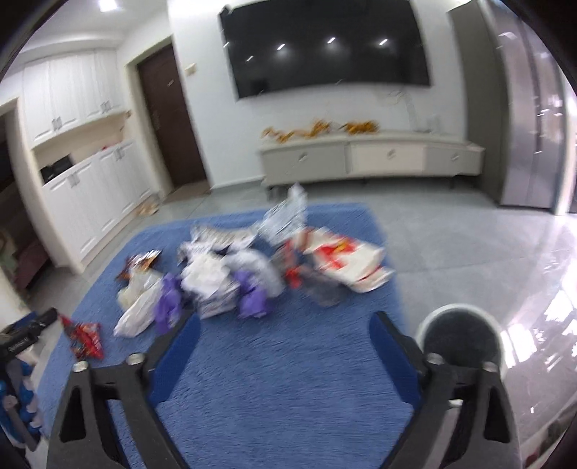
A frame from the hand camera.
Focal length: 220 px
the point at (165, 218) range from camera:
188 cm
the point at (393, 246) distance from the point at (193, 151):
242 cm
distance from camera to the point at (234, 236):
36 cm
